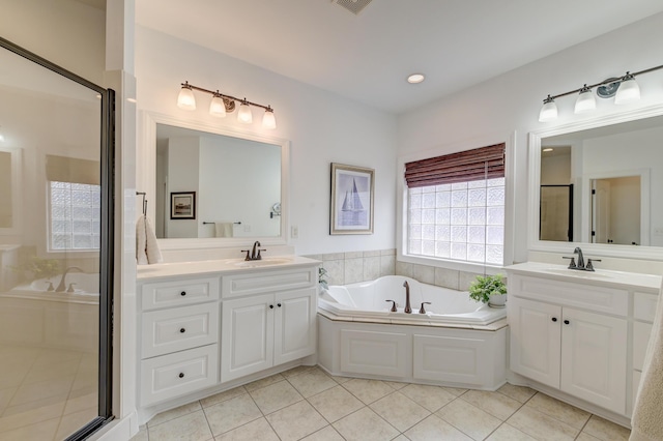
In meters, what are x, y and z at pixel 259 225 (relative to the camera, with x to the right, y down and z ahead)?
(-0.68, 0.04, 2.55)

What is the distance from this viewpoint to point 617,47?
1.98 metres

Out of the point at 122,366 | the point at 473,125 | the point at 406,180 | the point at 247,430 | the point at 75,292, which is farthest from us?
the point at 406,180

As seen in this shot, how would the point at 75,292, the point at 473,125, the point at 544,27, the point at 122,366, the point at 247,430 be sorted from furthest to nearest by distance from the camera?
1. the point at 473,125
2. the point at 544,27
3. the point at 247,430
4. the point at 75,292
5. the point at 122,366

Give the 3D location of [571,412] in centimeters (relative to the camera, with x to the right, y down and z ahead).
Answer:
(160, 128, 180)

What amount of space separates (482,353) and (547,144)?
1836 mm

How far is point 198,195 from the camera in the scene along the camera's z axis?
227 cm

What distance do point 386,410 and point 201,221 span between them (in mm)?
1992

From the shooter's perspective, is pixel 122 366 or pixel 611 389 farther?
pixel 611 389

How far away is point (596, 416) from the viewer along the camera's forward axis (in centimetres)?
176

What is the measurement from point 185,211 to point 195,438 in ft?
5.02

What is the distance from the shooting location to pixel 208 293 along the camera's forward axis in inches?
72.9

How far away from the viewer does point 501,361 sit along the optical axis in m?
2.11

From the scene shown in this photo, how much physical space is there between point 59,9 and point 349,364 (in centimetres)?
290

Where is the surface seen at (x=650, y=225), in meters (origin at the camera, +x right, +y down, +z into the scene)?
(2.22, 0.03, 1.89)

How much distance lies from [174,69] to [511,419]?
3.45 meters

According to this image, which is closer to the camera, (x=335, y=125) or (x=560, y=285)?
(x=560, y=285)

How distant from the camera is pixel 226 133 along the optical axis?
7.80ft

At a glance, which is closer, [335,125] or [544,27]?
[544,27]

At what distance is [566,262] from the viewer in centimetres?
224

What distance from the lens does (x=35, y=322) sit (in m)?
1.23

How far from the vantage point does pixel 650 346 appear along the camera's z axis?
703 millimetres

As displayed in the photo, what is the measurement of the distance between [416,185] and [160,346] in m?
2.98
